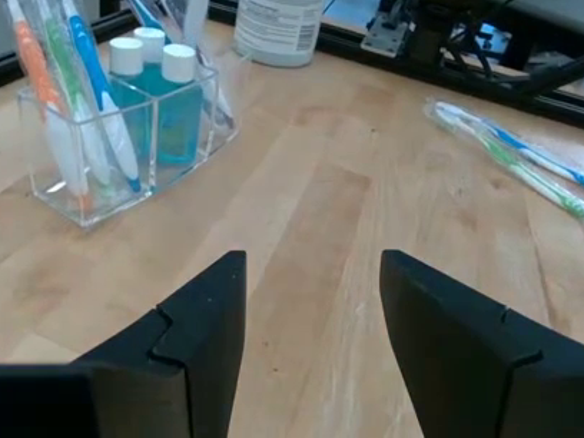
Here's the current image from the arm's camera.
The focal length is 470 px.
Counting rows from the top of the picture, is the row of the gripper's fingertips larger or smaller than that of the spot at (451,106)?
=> larger
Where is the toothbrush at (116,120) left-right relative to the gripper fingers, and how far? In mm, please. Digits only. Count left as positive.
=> 105
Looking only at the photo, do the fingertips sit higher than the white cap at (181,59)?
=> no
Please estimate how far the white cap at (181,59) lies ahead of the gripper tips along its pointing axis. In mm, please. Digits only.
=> 230
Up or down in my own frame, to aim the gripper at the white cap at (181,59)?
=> up
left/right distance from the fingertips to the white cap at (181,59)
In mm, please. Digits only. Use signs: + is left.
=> 71
